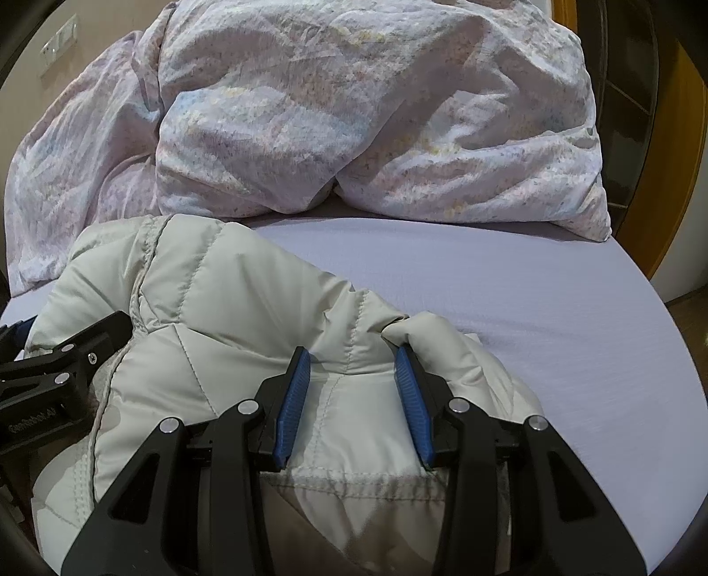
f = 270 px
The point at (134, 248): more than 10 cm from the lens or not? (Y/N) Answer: Y
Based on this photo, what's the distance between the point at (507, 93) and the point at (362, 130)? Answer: 15 cm
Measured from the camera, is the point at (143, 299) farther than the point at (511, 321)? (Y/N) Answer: N
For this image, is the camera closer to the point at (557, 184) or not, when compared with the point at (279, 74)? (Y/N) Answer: N
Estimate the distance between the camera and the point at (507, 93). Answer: 17 cm
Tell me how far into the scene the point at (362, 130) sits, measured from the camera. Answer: 20 cm
